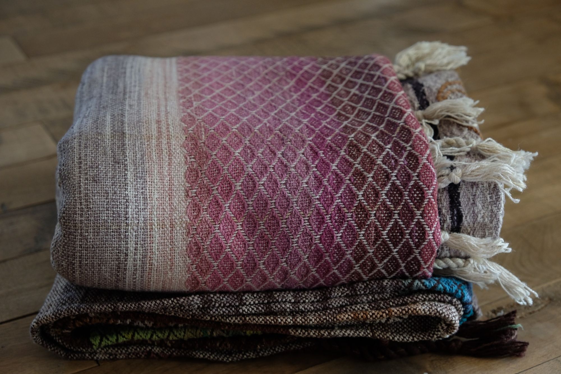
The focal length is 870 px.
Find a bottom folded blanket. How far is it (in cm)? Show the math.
Pixel: (256, 319)
Opposite edges: (30, 329), (508, 322)
Apparent size = √((508 - 30)² + (329 - 322)²) = 478 px
Physical size ≈ 36.0 cm
Depth = focal length × physical size / apparent size = 870 × 36.0 / 478 = 65.5 cm
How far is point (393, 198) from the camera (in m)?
0.634
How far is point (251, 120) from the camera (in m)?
0.677
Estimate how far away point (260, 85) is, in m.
0.731
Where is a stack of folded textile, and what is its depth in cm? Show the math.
Pixel: (280, 210)
Opposite edges: (61, 217), (522, 187)
Apparent size = √((522 - 61)² + (217 - 187)²) = 462 px
Physical size ≈ 34.6 cm
Depth = focal length × physical size / apparent size = 870 × 34.6 / 462 = 65.2 cm
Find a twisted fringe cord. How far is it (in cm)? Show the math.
Pixel: (485, 276)
Opposite edges: (435, 259), (536, 294)
Apparent size = √((536 - 435)² + (294 - 259)²) = 107 px
Physical size ≈ 8.1 cm
Depth = focal length × physical size / apparent size = 870 × 8.1 / 107 = 65.9 cm
